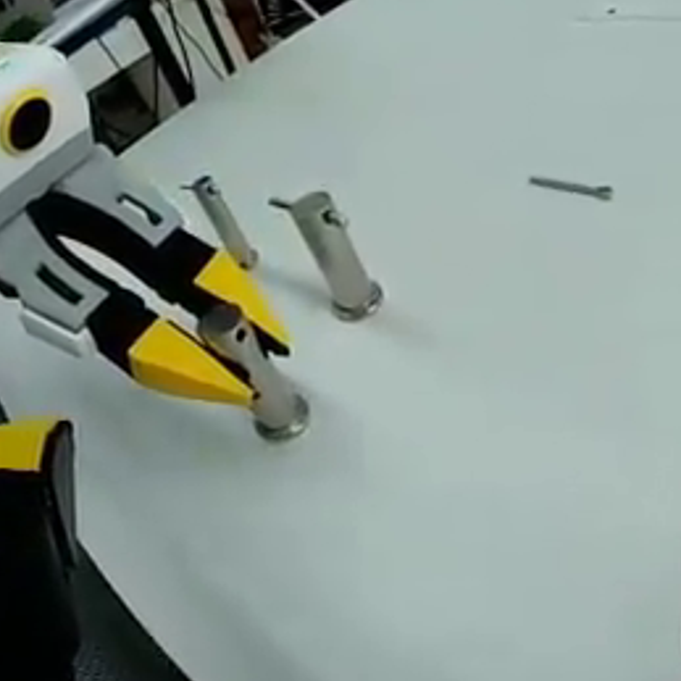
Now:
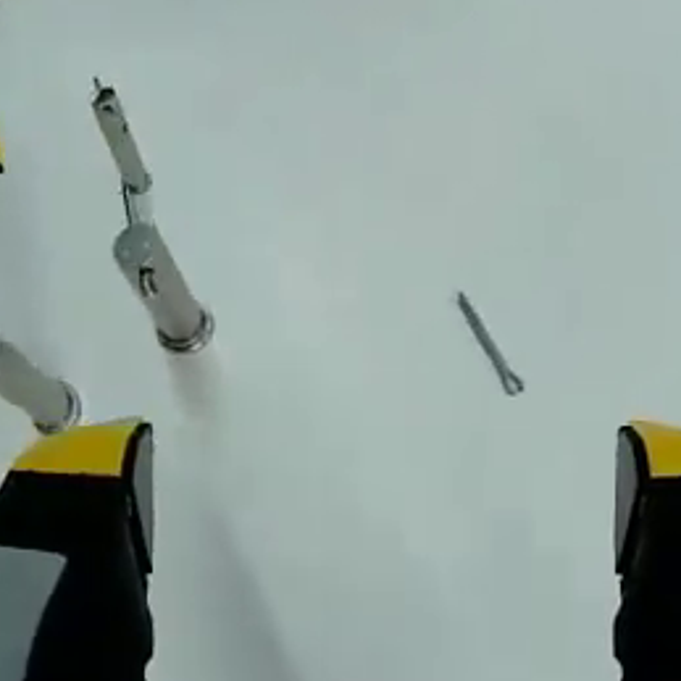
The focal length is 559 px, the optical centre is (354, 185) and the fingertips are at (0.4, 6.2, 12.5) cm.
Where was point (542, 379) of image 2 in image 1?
[622, 183]
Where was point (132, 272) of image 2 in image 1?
[318, 220]
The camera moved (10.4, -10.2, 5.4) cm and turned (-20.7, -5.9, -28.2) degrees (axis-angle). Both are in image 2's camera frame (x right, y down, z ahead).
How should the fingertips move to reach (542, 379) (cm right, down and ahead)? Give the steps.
In image 1: (622, 183)
Lens distortion: large, but it has little effect on this depth
Corrected for the turn = (622, 183) rotated by (20.7, 5.9, 28.2) degrees = (719, 132)
Parallax in y = 132 - 379 = -247 px
Pixels from centre = 132 - 185 = -53 px
Depth = (focal length * move down - pixels from centre * move ahead) / parallax = (559 * (-10.2) - (-53) * 5.4) / (-247) = (-5701.8 - (-286.2)) / (-247) = -5415.6 / (-247) = 21.9 cm
Right of the camera ~ 8.0 cm
Down from the camera ~ 8.3 cm
From the fingertips = (right, down, depth) - fingertips = (8.0, 8.3, 21.9) - (0.4, 6.2, 12.5) = (7.6, 2.1, 9.4) cm
Between the fingers? no
